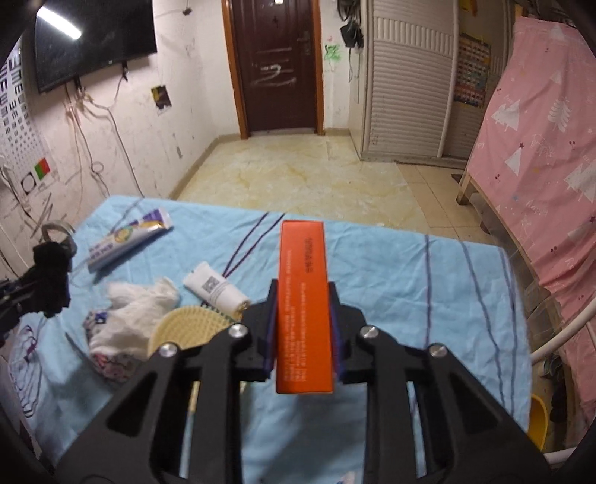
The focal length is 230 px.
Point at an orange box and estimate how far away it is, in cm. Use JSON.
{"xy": [304, 298], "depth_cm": 9.9}
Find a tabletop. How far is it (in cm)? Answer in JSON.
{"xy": [410, 283], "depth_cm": 16.3}
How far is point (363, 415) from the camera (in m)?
0.102
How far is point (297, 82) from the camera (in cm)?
191.0
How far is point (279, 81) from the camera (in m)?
1.906
